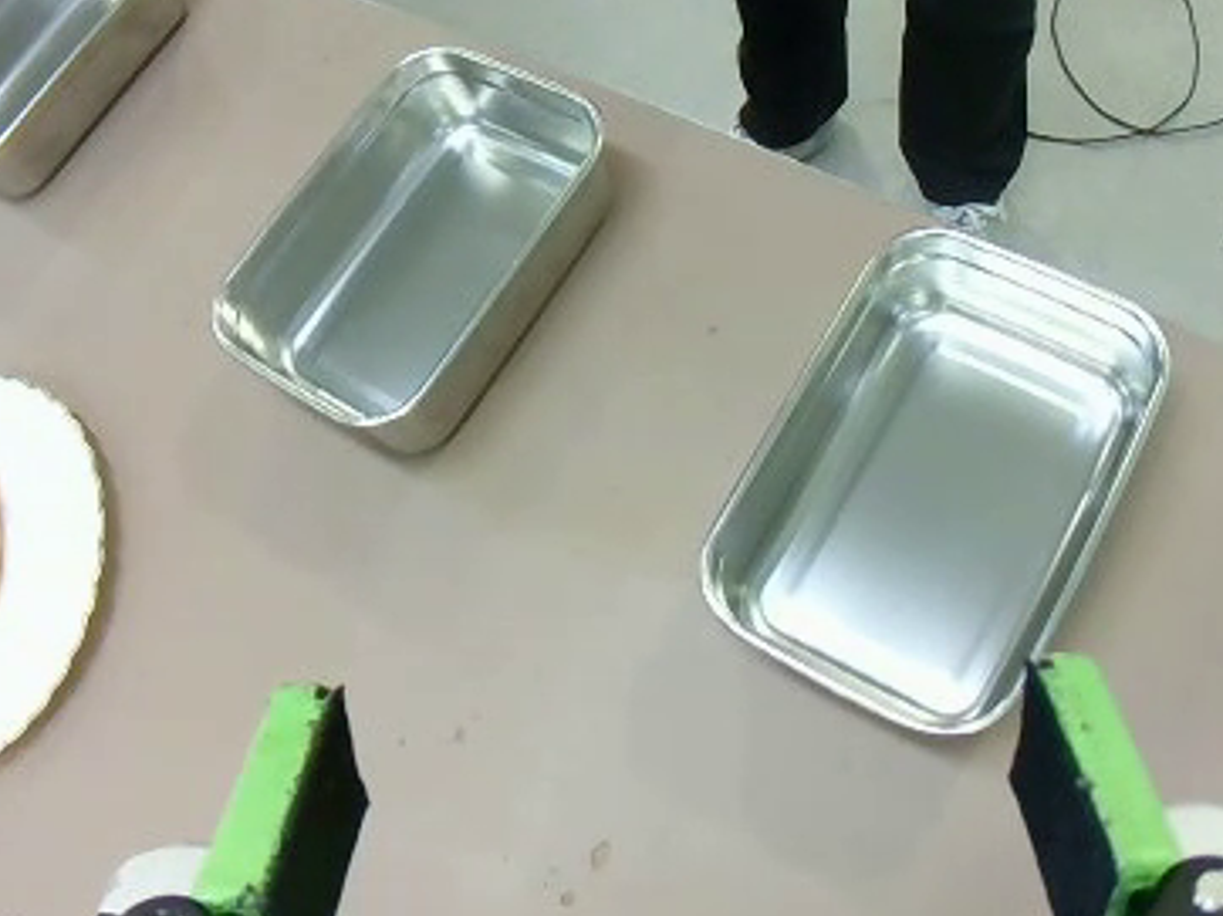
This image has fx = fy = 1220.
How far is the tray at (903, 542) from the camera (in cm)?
48.9
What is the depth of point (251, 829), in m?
0.108
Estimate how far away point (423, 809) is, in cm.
48.2
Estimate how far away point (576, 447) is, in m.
0.541
